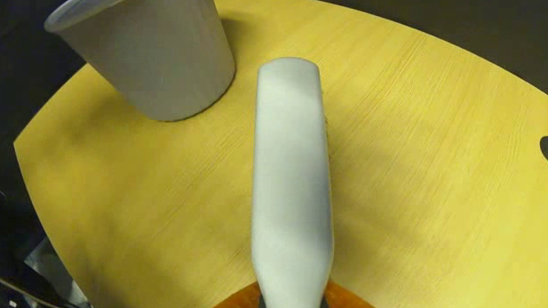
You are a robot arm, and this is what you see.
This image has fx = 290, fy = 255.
the broom located at (292, 205) observed depth: 0.113 m
the spot at (442, 90) or the spot at (302, 177) farther away: the spot at (442, 90)
camera range to the spot at (482, 229): 0.239 m
the spot at (302, 177) to the broom located at (292, 205) dist: 0.014 m
proximity winner the spot at (448, 40) vs the spot at (286, 182): the spot at (286, 182)
estimated depth of the spot at (282, 230): 0.109 m
lens-to-spot at (464, 234) distance: 0.242 m
